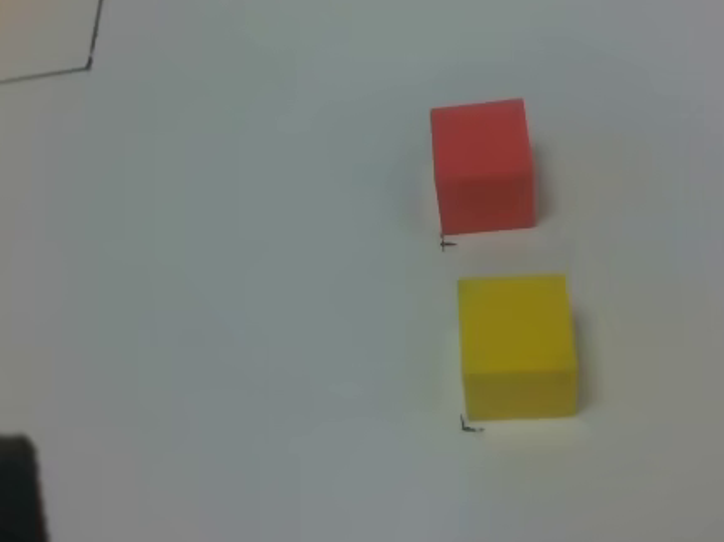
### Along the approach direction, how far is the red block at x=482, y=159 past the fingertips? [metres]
0.289 metres

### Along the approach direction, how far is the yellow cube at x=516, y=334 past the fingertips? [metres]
0.217 metres

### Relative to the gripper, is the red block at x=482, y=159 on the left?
No

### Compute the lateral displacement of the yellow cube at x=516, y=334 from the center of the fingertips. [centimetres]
Right: 5.6 centimetres

